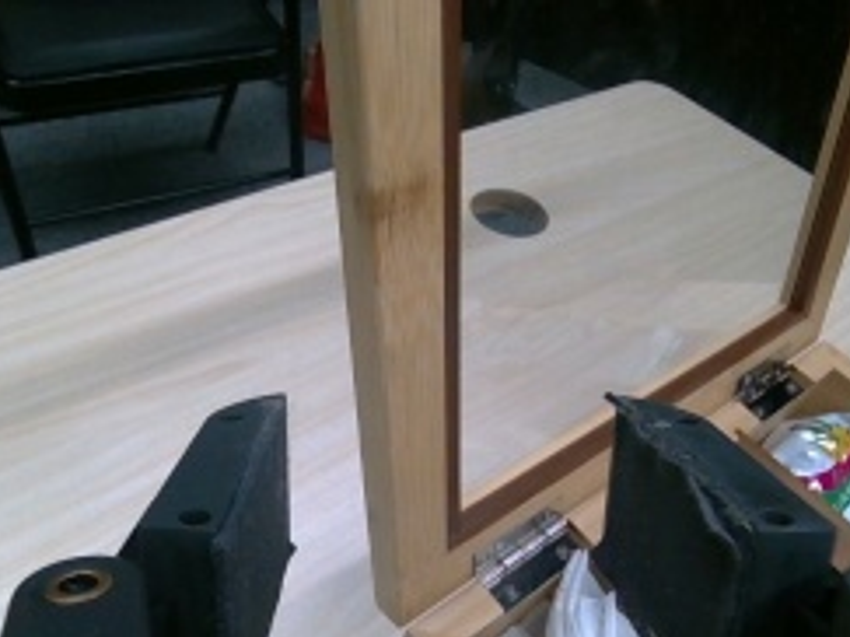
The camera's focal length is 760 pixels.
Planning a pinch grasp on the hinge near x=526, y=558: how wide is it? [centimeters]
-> 1.7 centimetres
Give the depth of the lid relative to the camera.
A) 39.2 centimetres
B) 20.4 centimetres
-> B) 20.4 centimetres
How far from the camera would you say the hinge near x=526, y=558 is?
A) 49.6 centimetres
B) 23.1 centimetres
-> B) 23.1 centimetres
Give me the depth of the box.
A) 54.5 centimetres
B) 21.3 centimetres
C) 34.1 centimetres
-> B) 21.3 centimetres
